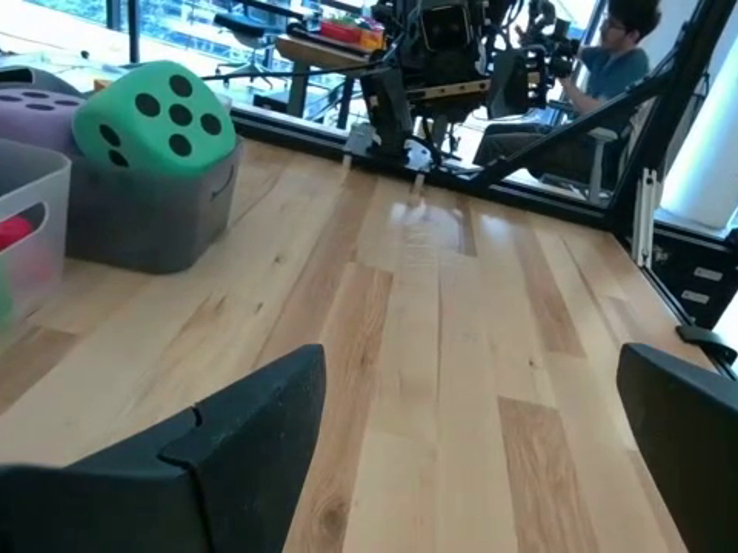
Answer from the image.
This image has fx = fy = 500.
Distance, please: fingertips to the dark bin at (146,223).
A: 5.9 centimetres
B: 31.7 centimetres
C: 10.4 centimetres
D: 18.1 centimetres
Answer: B: 31.7 centimetres
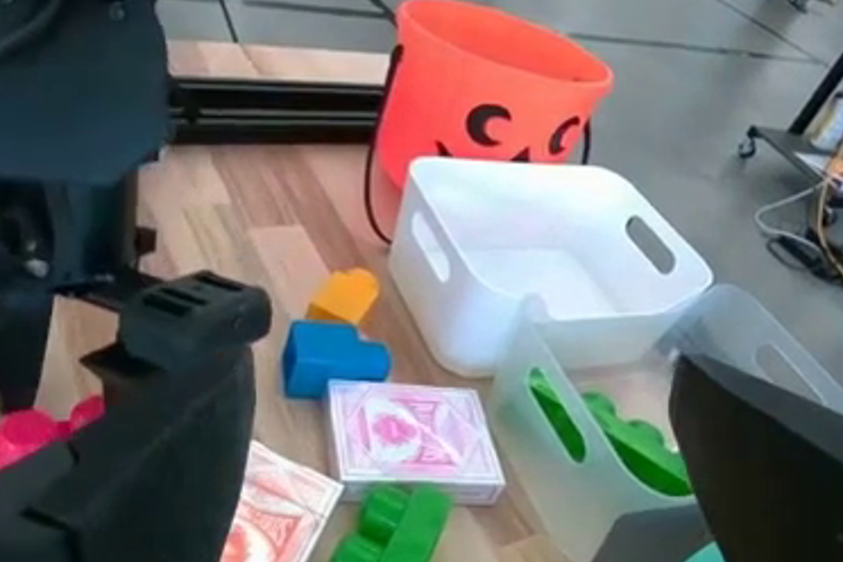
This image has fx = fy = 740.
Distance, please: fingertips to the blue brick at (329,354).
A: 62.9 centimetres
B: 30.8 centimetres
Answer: B: 30.8 centimetres
